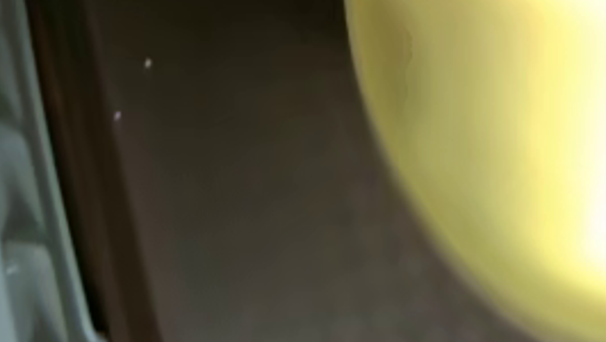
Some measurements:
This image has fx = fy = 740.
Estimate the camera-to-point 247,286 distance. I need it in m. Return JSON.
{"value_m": 0.318}
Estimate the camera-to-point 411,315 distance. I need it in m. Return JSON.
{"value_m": 0.320}
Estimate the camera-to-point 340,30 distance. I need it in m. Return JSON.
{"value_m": 0.336}
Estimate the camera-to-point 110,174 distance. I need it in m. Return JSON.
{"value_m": 0.319}
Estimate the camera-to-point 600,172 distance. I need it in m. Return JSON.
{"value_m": 0.196}
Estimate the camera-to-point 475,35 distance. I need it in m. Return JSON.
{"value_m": 0.186}
